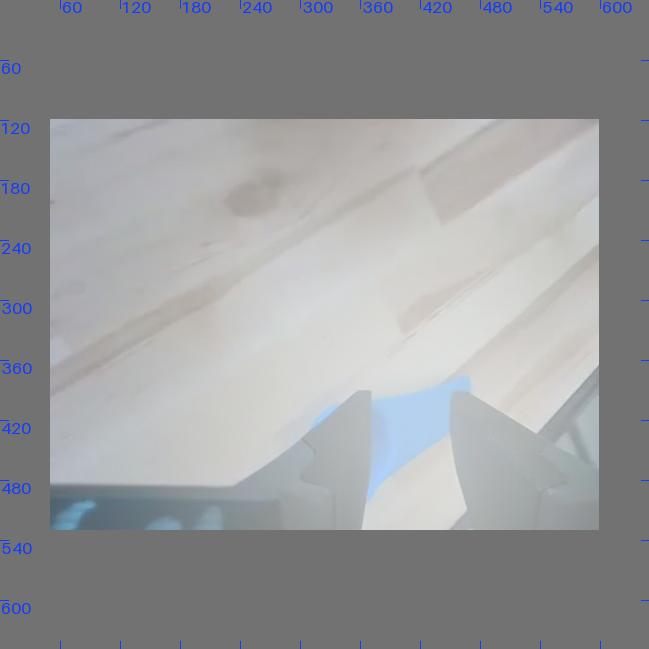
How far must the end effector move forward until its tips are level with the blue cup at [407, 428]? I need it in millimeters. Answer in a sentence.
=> In the pointing direction, the distance still to close between the jaws and the blue cup at [407, 428] is 104 millimetres.
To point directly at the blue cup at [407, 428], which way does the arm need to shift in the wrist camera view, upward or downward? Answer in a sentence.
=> In the wrist camera image, pointing straight at the blue cup at [407, 428] requires the gripper to move down.
